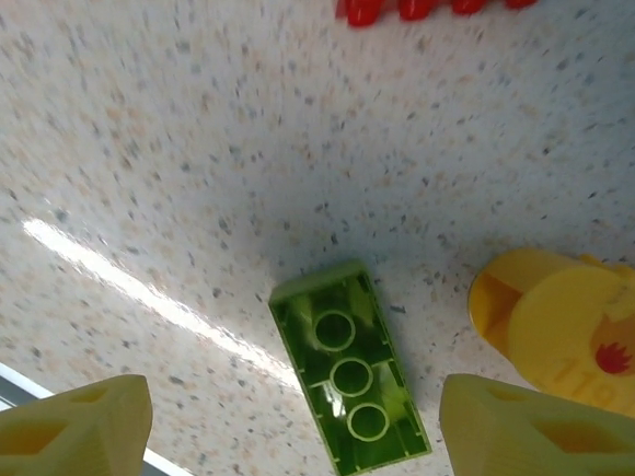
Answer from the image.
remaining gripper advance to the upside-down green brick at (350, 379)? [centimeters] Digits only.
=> 3.4
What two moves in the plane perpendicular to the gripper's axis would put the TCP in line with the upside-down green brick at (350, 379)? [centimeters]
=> 1.8 right, 2.8 down
